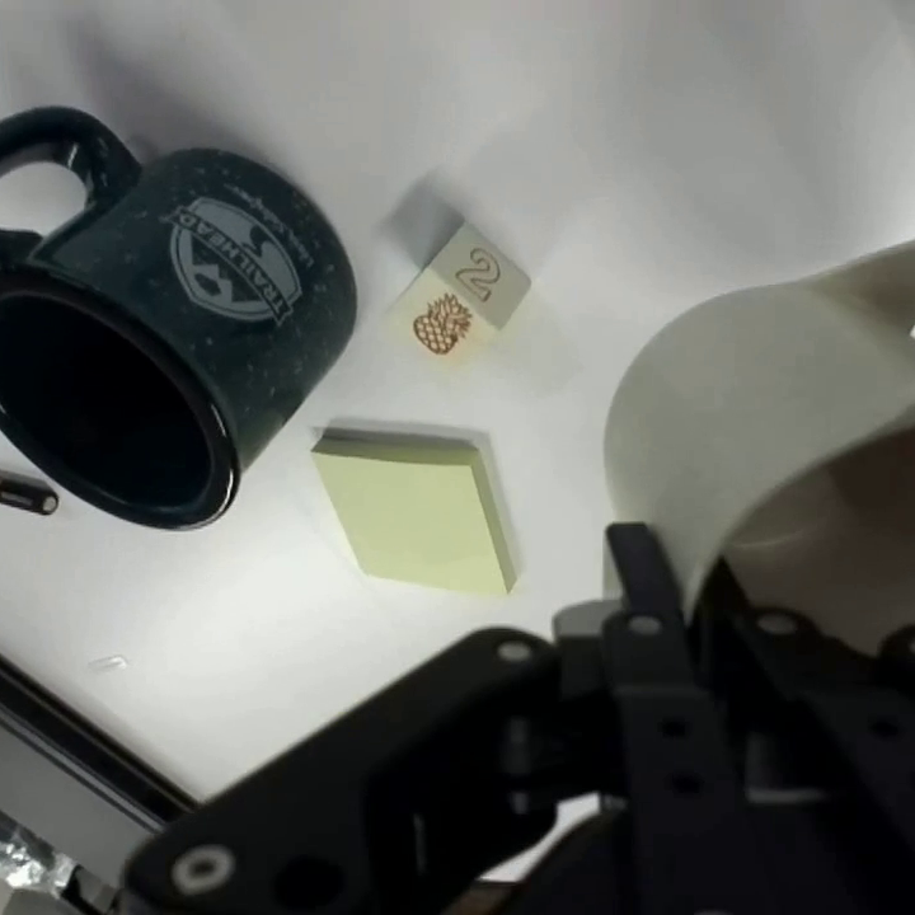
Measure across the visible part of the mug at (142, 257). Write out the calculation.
Real span: about 12.5 cm
Opposite edges: (10, 439), (220, 152)
Apparent span = sqrt((220 - 10)^2 + (439 - 152)^2) = 356 px
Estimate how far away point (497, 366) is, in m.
0.352
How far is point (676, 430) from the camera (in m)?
0.167
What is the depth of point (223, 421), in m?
0.283
